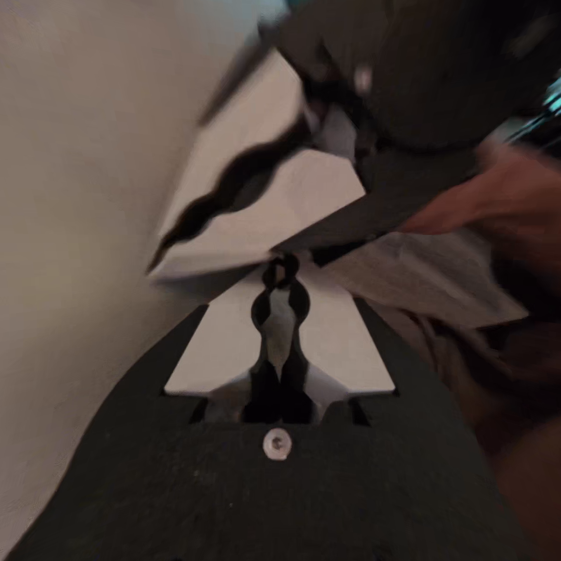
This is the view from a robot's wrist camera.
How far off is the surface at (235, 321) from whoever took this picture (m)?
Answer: 0.086 m
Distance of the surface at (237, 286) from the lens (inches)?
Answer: 4.1 in
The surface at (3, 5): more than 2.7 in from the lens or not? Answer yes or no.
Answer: Yes
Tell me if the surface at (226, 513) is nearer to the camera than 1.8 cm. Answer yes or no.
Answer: No
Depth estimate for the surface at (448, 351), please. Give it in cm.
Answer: 21.8 cm
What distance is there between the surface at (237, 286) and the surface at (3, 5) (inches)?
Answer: 7.5 in
